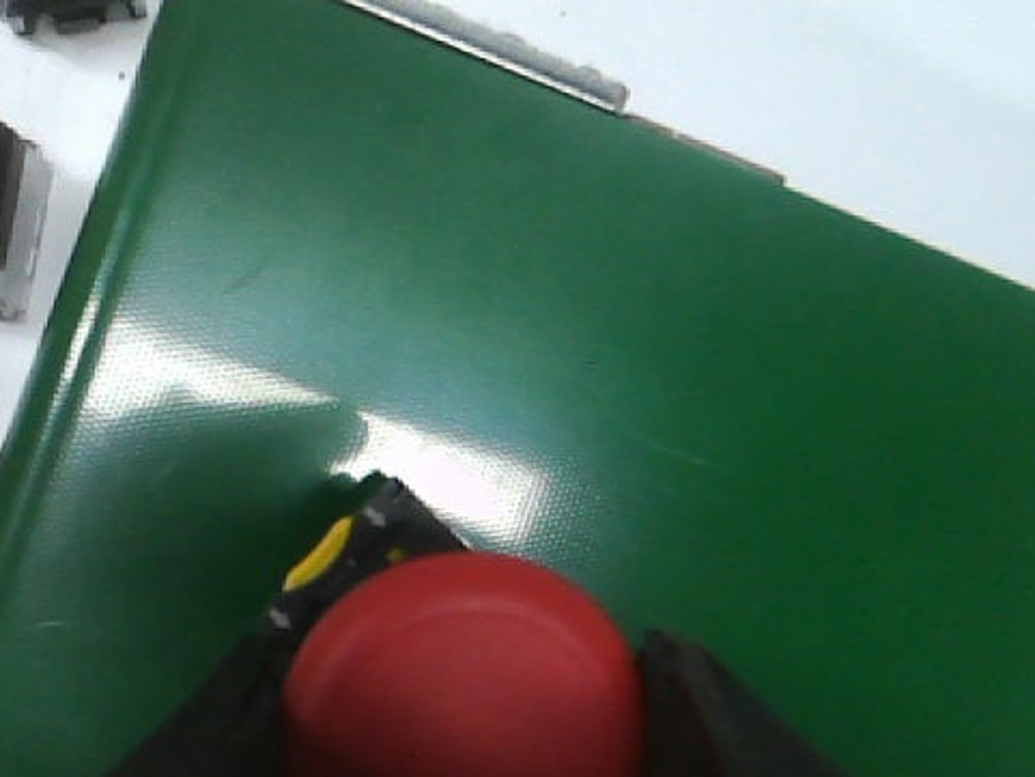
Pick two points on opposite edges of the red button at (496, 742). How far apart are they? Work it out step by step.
Real span ~ 3.9 cm
Edge pixels: (285, 742), (640, 742)
Span in pixels = 640 - 285 = 355 px
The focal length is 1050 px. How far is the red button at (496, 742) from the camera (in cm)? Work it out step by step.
Distance from the camera = focal length * real span / span in pixels = 1050 * 3.9 / 355 = 11.5 cm
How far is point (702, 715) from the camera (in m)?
0.102
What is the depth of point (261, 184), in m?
0.173
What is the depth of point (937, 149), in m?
0.268
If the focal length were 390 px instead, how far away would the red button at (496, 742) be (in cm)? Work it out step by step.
Distance from the camera = focal length * real span / span in pixels = 390 * 3.9 / 355 = 4.3 cm
